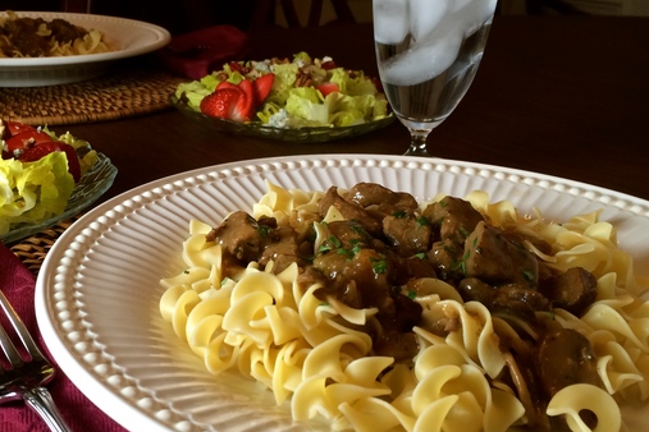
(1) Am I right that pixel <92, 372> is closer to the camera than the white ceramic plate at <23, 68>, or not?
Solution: Yep
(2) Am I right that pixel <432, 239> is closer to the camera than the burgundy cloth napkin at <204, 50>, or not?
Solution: Yep
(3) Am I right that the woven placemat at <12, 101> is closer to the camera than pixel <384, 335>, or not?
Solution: Nope
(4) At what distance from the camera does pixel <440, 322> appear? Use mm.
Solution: Close to 661 mm.
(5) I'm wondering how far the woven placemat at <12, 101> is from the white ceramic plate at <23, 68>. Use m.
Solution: Close to 0.034 m.
